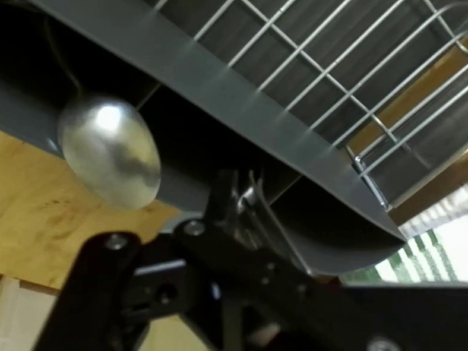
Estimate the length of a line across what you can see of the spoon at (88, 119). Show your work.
Physical size ≈ 2.9 cm
Endpoints: (60, 147), (113, 96)
Apparent size = √((113 − 60)² + (147 − 96)²) = 74 px
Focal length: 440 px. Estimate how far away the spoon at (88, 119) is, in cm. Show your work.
Distance from the camera = focal length × physical size ÷ apparent size = 440 × 2.9 ÷ 74 = 17.2 cm
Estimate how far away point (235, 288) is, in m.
0.091
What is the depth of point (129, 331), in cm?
10.6
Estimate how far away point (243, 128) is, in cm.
20.0
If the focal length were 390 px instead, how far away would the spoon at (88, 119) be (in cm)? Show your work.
Distance from the camera = focal length × physical size ÷ apparent size = 390 × 2.9 ÷ 74 = 15.3 cm
